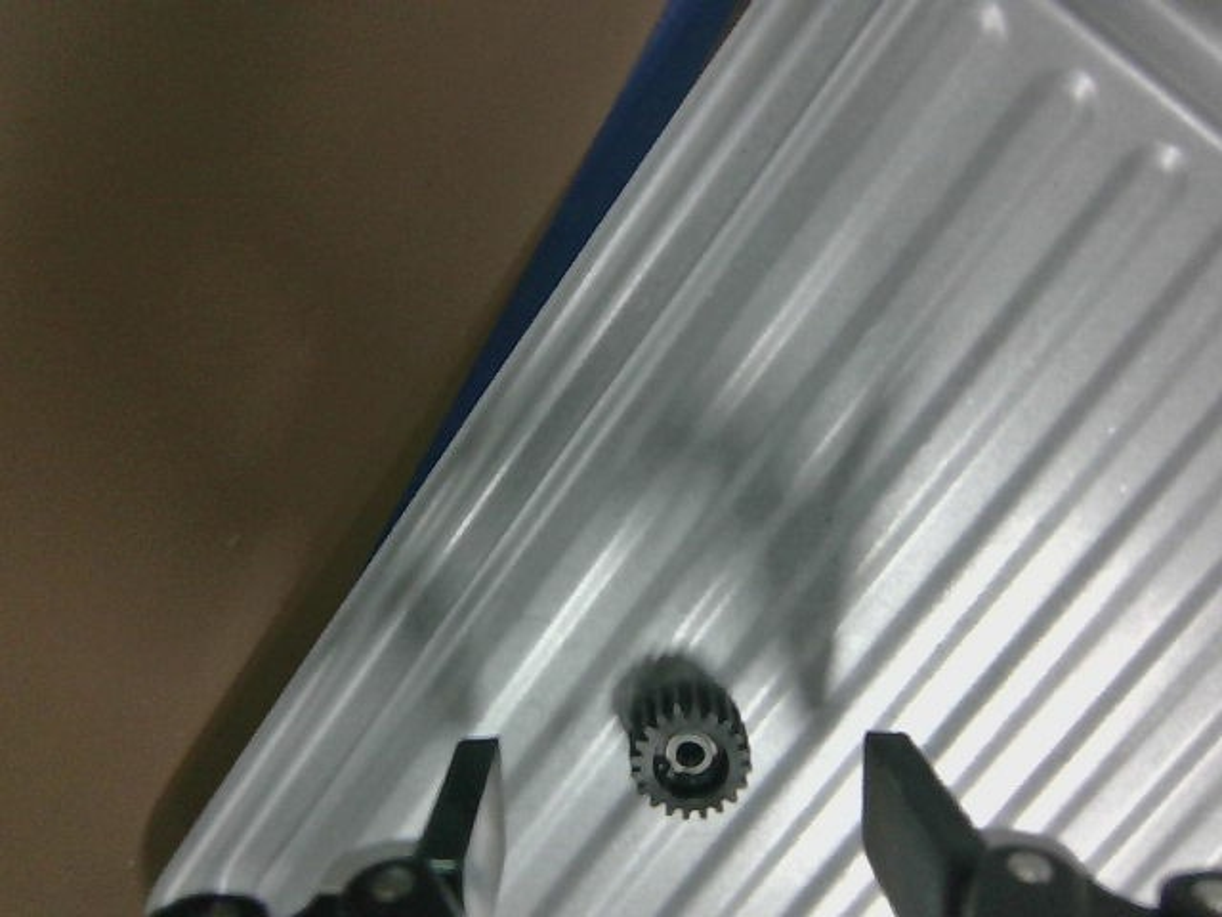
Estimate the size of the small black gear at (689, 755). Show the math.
Actual span ≈ 2.5 cm
Endpoints: (680, 667), (696, 810)
Span in pixels = √((696 − 680)² + (810 − 667)²) = 144 px
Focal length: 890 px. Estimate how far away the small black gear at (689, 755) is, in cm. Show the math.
Depth = focal length × actual span / span in pixels = 890 × 2.5 / 144 = 15.5 cm
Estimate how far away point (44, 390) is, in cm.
16.0
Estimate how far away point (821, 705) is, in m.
0.17
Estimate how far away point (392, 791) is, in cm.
17.0
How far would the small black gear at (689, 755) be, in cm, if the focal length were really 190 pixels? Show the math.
Depth = focal length × actual span / span in pixels = 190 × 2.5 / 144 = 3.3 cm
